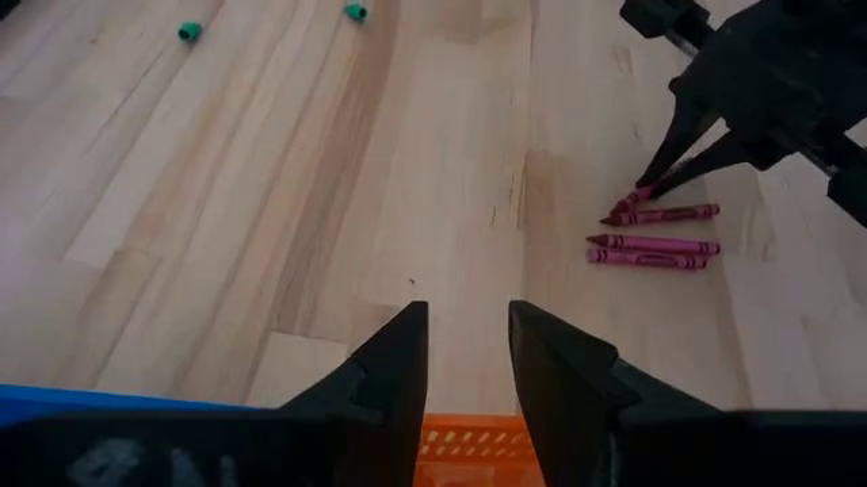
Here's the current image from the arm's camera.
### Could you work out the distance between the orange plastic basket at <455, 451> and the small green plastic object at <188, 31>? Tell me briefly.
It comes to 34 cm.

